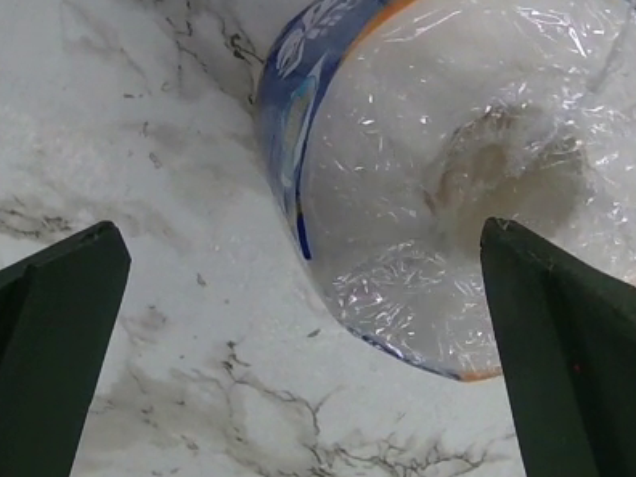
By how much, and which way, is the roll near (495, 164) off to the side of the gripper? (Unit: millimetres) Answer in a sentence.
The left-right offset of the roll near (495, 164) with respect to the end effector is 46 millimetres right.
Suppose you drive the end effector forward by 22 millimetres. Would you still come up short of the roll near (495, 164)? (Y/N)
N
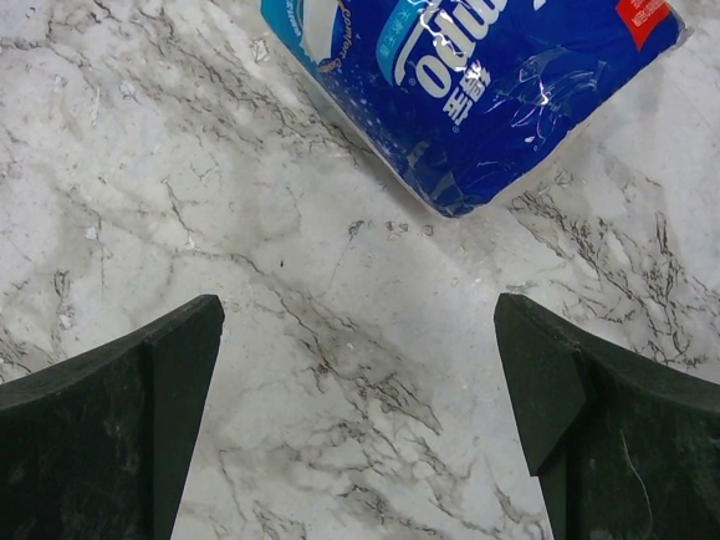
By how much, and which way, is the blue-wrapped roll near (478, 55) off to the side of the gripper? (Unit: millimetres) Answer in a sentence.
The left-right offset of the blue-wrapped roll near (478, 55) with respect to the end effector is 36 millimetres right.
Suppose you drive the end effector forward by 130 millimetres. Would you still come up short of the blue-wrapped roll near (478, 55)? (Y/N)
N
